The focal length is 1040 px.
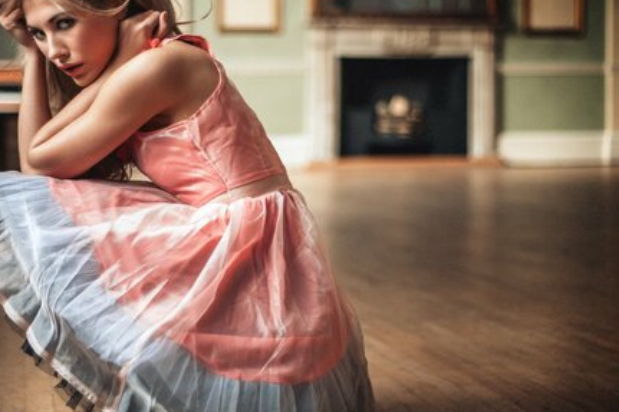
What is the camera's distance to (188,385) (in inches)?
54.5

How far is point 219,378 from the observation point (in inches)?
55.1

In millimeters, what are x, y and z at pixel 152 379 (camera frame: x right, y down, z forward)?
(-208, 231, 1375)

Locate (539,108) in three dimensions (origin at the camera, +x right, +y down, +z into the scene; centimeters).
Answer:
(212, -90, 969)

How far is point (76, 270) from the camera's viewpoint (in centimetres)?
143

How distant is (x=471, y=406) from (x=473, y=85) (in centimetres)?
764

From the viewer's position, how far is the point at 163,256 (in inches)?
57.3

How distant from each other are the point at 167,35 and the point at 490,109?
26.6 ft

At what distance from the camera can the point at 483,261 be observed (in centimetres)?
389

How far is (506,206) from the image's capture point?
5953 mm

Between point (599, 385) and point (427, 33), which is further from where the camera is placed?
point (427, 33)

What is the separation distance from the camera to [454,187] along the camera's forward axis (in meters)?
7.12

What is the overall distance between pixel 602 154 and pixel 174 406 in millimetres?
9087

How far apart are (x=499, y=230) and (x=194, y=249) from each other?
3.53m

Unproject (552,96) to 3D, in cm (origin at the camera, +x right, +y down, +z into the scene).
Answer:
(224, -101, 970)

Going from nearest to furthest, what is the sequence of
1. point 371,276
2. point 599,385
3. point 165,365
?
point 165,365
point 599,385
point 371,276

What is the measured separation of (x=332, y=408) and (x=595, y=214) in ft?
14.0

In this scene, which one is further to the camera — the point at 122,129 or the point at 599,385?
the point at 599,385

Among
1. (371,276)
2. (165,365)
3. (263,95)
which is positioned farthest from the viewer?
(263,95)

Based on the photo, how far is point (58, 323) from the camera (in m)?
1.41

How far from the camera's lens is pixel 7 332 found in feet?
8.79

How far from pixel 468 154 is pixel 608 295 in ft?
20.9

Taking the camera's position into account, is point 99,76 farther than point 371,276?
No
